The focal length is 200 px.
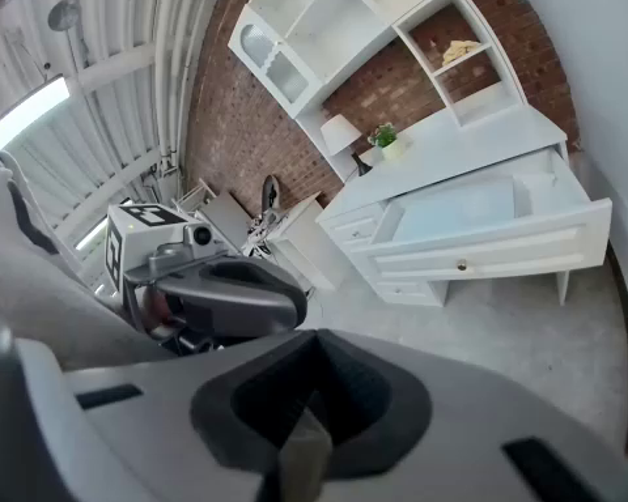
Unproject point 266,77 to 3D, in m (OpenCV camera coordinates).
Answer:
(-0.276, -0.967, 0.851)

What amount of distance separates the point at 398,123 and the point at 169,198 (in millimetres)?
4879

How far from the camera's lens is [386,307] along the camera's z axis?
123.9cm

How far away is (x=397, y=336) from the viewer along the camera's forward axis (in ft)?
3.417

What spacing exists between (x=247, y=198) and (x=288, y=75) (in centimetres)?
202.0

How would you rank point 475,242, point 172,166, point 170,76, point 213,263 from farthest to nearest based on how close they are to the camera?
point 172,166, point 170,76, point 475,242, point 213,263

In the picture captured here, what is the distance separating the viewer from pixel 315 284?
1.946 metres

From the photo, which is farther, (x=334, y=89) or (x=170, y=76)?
(x=170, y=76)

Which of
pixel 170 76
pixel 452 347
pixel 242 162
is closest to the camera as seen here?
pixel 452 347

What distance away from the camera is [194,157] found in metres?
2.713

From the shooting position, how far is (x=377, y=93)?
0.899m

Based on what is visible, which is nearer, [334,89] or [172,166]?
[334,89]

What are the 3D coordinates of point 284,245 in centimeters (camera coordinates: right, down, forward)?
(-25.5, -4.9, 169.5)

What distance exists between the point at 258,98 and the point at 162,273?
1797mm

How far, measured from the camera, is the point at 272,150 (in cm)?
172.3

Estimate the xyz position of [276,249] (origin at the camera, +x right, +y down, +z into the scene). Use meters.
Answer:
(-0.363, -0.017, 1.899)

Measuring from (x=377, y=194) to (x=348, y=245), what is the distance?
1.150ft

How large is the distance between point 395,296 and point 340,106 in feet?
4.124

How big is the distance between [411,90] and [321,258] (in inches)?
53.70

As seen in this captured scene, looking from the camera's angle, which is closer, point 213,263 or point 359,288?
point 213,263

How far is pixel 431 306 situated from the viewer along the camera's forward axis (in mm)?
1019

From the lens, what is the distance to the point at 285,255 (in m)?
1.840

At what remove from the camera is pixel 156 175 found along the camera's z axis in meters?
2.969
